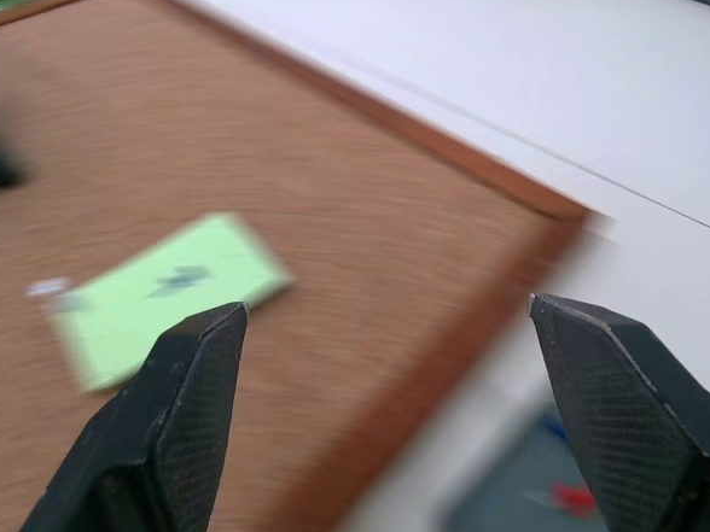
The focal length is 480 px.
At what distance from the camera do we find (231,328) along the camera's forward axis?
93 millimetres

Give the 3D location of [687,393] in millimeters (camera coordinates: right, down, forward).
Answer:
(46, 18, 66)

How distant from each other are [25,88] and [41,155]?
0.071 m

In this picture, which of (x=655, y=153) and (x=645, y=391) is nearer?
(x=645, y=391)

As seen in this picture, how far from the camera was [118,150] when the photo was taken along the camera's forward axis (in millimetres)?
236

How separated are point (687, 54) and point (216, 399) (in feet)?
1.336

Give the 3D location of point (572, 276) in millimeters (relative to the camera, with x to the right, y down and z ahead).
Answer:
(94, 5, 207)

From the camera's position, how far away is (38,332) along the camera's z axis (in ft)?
0.557

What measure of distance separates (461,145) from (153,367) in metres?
0.209

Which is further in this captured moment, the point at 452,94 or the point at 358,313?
the point at 452,94

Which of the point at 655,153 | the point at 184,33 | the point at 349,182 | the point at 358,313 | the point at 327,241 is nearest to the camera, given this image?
the point at 358,313

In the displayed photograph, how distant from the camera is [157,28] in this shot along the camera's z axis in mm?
319

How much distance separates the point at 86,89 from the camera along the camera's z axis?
270 millimetres

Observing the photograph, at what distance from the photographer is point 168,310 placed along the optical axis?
17.7 cm

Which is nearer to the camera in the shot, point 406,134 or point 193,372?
point 193,372

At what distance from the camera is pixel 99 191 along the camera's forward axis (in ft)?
0.712

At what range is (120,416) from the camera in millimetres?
62

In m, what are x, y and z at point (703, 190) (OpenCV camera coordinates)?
(0.181, -0.040, 0.250)

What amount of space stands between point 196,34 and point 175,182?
0.148 m

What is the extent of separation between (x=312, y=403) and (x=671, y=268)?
171 mm

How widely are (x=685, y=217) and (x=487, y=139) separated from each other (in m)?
0.105

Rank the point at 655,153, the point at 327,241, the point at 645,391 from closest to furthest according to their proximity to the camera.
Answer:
the point at 645,391 < the point at 327,241 < the point at 655,153

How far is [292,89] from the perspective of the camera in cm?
27.3
